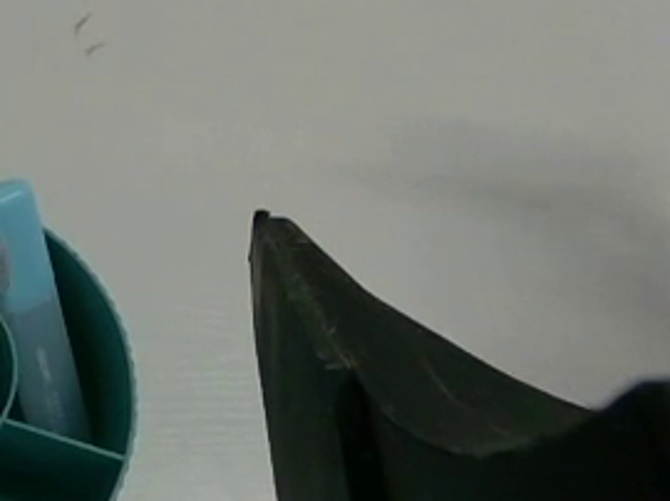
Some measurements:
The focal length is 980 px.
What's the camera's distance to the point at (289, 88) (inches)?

Looks like 20.6 in.

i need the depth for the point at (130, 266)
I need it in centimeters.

Depth: 44.5 cm.

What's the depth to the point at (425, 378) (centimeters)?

Roughly 8.8 cm.

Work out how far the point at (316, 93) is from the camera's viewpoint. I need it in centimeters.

That's 52.8 cm.

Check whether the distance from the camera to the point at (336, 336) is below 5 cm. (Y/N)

N

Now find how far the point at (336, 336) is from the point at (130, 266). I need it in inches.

It's about 14.2 in.

